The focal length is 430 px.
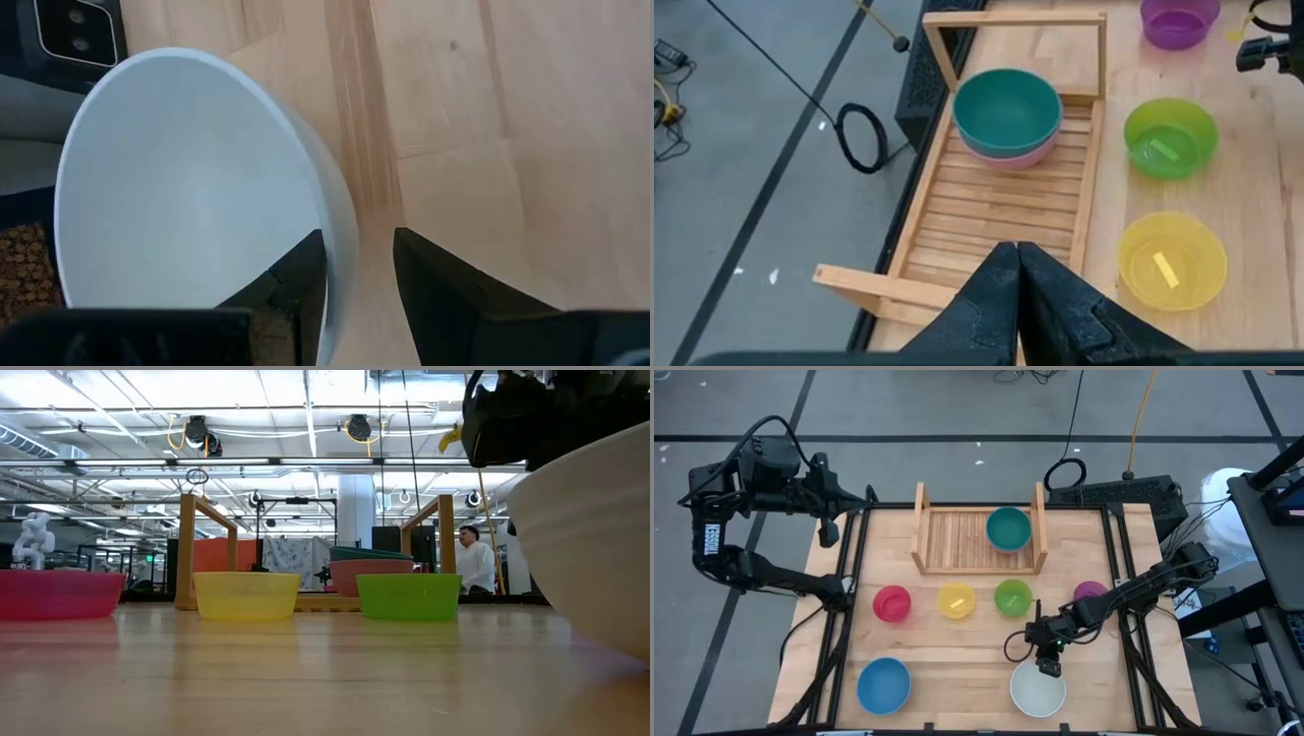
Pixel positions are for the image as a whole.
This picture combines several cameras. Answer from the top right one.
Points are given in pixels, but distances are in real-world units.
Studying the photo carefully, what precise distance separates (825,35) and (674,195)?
3.627 feet

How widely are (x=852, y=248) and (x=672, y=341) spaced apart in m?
0.767

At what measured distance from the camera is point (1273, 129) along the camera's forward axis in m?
0.587

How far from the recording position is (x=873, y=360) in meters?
0.035

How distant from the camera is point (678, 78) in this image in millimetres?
2457

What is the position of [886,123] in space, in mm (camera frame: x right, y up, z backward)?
(-412, 266, -1933)

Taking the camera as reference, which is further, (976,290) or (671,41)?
(671,41)

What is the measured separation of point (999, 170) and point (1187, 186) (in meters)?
0.263

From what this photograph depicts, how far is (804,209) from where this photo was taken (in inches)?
70.54

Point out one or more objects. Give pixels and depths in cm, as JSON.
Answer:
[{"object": "pink bowl", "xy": [1012, 162], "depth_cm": 57.5}]

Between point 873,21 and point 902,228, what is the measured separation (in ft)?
6.550

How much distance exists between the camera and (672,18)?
280.3cm

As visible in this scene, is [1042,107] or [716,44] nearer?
[1042,107]

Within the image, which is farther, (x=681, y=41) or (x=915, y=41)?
(x=681, y=41)

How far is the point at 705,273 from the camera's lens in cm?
174.6

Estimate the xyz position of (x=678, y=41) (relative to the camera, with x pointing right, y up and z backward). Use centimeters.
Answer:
(-184.8, 87.6, -266.3)

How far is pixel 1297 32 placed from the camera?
45.8cm

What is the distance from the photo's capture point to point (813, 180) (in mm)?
1859
